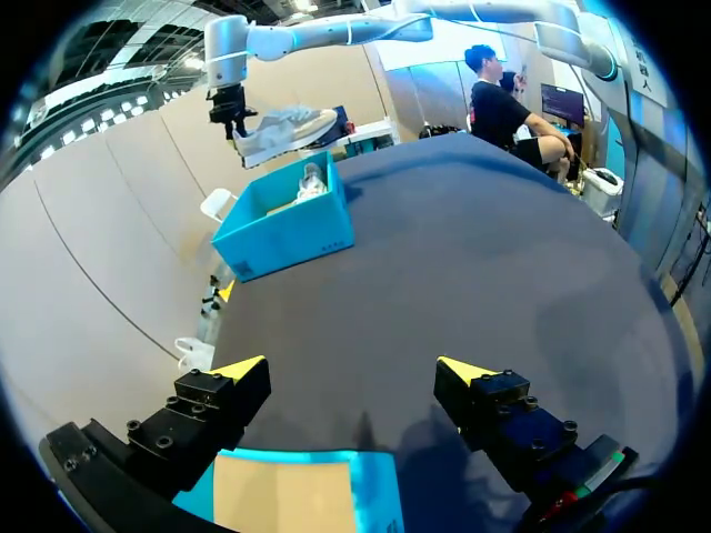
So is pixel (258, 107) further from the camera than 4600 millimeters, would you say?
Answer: no
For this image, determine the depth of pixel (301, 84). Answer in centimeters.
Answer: 174.4 centimeters
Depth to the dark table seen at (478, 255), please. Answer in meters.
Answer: 0.391 meters
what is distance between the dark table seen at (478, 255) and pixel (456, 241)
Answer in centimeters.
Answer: 5.9 centimeters
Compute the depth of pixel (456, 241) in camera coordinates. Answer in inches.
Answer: 17.1 inches
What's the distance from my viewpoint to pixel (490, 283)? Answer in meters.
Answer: 0.343 meters
